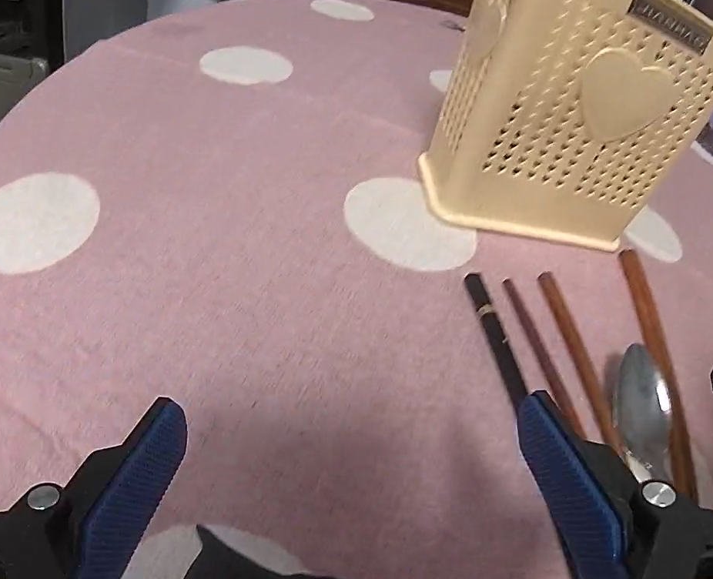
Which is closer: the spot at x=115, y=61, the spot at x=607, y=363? spot at x=607, y=363
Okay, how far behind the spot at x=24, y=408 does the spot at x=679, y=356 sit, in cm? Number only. 8.9
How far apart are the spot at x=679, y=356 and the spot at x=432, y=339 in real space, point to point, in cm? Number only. 15.4
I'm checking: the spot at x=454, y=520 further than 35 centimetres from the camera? nope
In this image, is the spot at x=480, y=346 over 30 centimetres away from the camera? nope
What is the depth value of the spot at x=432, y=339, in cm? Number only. 19.1
